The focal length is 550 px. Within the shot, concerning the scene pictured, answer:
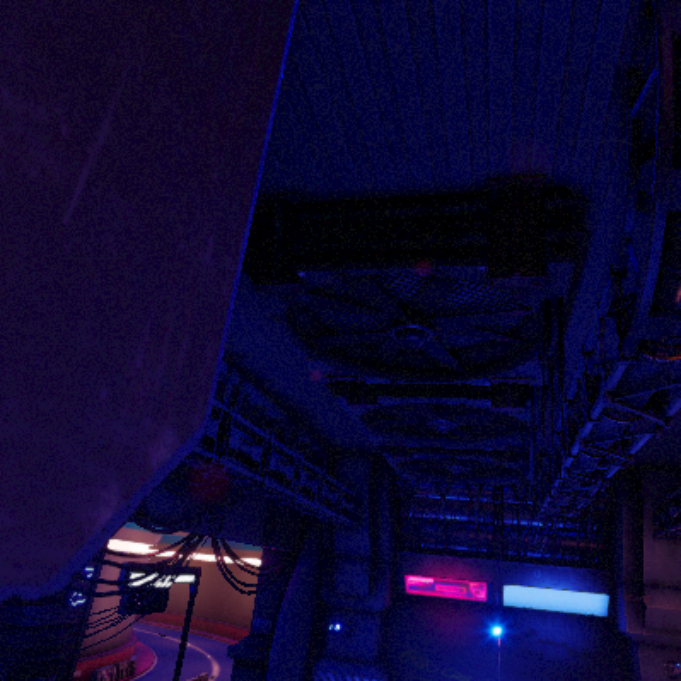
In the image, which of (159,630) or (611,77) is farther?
(159,630)

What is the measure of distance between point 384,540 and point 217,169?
80.0ft

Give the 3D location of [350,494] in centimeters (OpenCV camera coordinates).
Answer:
(48, 635, 2281)

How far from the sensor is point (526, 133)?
6.61 metres

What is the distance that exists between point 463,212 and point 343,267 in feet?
6.04

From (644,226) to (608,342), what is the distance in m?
4.34

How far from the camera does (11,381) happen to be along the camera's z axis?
169cm

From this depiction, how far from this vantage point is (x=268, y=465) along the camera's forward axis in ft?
48.2

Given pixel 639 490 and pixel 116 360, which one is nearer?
pixel 116 360

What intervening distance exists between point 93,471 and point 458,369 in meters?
9.90

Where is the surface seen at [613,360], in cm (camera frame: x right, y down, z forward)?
(365, 27, 714)

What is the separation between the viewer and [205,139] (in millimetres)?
2776

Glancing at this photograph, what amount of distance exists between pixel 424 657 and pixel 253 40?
28482mm

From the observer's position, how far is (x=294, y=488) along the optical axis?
1646 centimetres

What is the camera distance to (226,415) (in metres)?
12.4

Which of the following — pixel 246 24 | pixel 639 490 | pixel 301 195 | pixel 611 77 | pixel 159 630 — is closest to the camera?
pixel 246 24

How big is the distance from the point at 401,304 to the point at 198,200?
7138 mm

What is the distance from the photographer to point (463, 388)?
1273 centimetres

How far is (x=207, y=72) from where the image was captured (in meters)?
2.79

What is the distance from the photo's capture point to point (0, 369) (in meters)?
1.66

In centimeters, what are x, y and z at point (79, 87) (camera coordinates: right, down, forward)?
(-92, -89, 195)

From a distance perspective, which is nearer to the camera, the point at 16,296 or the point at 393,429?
the point at 16,296

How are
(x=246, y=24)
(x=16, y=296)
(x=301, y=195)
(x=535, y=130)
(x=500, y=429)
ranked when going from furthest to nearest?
(x=500, y=429) → (x=301, y=195) → (x=535, y=130) → (x=246, y=24) → (x=16, y=296)
